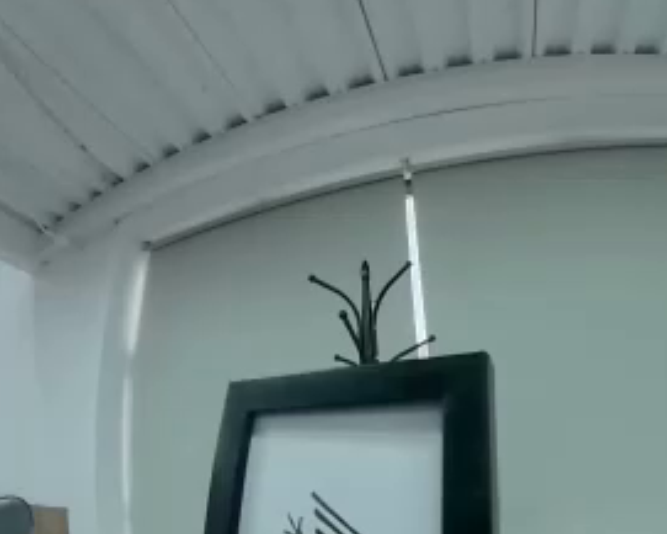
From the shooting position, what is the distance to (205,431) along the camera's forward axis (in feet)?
5.927

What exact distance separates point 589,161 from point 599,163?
0.052 metres

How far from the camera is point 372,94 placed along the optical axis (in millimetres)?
1941

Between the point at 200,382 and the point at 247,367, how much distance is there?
30.7 cm

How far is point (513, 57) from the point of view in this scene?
5.483 ft

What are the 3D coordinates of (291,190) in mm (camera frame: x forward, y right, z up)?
(2179, -233, 416)

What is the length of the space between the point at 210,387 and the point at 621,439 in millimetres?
1934

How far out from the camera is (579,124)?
161.1 centimetres

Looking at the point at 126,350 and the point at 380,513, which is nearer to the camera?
the point at 380,513

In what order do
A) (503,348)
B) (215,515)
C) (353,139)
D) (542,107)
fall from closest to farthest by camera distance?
1. (215,515)
2. (503,348)
3. (542,107)
4. (353,139)

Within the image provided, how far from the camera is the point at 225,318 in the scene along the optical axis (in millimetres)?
2053

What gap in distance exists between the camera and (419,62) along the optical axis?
5.929ft

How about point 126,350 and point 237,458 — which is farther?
point 126,350

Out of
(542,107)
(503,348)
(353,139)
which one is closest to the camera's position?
(503,348)

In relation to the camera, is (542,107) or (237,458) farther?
(542,107)

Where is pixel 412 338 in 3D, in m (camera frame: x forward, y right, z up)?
(1.553, 0.326, -0.298)

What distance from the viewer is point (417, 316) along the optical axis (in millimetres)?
1590

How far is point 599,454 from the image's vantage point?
1003mm

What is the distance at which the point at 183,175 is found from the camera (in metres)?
2.304

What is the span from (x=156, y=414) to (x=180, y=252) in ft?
3.196

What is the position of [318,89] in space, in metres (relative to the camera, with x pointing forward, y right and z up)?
(2.022, -0.111, 0.921)

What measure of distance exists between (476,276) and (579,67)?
1.196 meters

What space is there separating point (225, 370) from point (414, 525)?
1.949 meters
